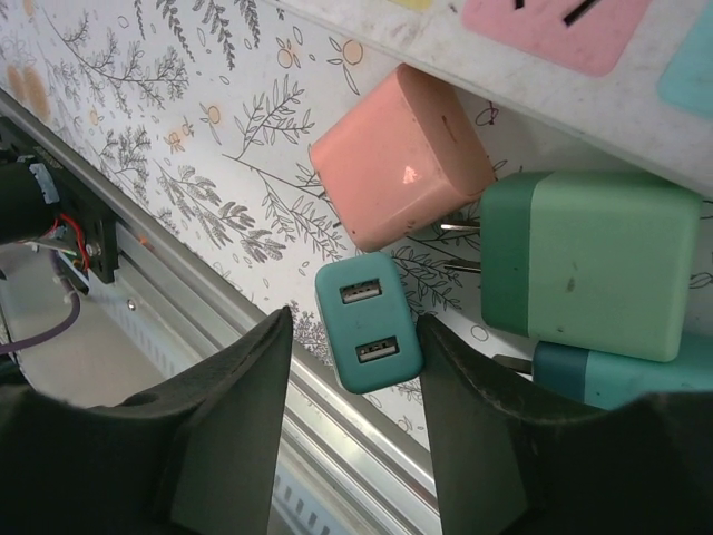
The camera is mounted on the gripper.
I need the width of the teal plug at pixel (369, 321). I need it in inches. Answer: 1.0 inches
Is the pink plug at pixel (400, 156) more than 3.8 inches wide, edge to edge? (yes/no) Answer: No
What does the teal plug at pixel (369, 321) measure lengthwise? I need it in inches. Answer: 1.6 inches
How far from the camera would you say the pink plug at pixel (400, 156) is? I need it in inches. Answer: 4.7 inches
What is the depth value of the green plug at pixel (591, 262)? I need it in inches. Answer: 3.9 inches
